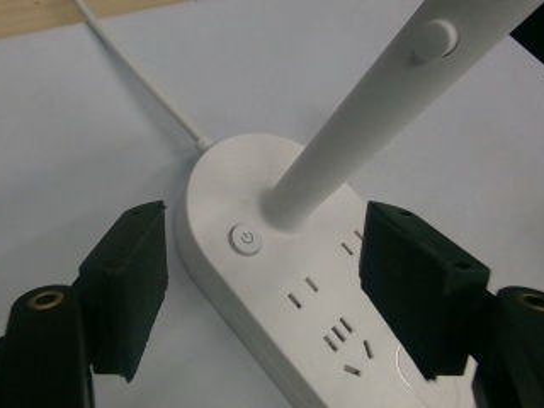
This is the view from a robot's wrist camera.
What does the power button seen at (x=247, y=240) measure across? Use inches. Leave out the unit.
Answer:
0.6
